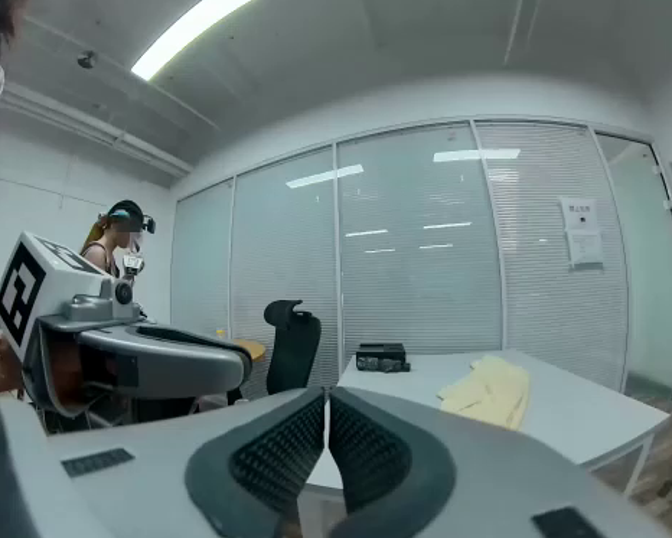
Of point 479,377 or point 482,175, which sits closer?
point 479,377

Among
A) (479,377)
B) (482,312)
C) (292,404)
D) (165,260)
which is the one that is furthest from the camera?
(165,260)

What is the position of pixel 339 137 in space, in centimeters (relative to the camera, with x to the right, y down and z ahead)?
(3.2, -106.4, 162.2)

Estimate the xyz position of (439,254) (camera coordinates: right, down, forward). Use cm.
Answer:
(65.7, -9.4, 131.8)

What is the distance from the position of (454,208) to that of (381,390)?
119.4cm

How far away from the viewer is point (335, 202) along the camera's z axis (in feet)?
5.204

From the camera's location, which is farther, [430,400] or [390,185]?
[390,185]

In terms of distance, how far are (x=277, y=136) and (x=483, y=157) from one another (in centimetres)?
175.6

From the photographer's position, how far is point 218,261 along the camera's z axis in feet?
6.276

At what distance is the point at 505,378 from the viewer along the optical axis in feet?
2.069

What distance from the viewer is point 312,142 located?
1.724 m

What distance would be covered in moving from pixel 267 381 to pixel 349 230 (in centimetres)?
113.1

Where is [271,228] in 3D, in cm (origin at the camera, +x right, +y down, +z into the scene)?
(-53.0, -33.6, 175.0)

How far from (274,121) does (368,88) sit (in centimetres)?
94.8

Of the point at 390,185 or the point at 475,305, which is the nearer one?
the point at 475,305

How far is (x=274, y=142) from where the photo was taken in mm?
1864

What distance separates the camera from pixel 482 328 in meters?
1.178

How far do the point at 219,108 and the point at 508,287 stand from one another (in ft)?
11.600

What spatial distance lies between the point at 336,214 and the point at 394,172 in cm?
51.5

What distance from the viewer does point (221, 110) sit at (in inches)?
88.92

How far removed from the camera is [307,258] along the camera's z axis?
5.288ft

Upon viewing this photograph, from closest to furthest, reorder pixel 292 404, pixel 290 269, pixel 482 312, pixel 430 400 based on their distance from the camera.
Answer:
pixel 292 404
pixel 430 400
pixel 482 312
pixel 290 269

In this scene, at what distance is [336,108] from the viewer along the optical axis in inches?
66.83
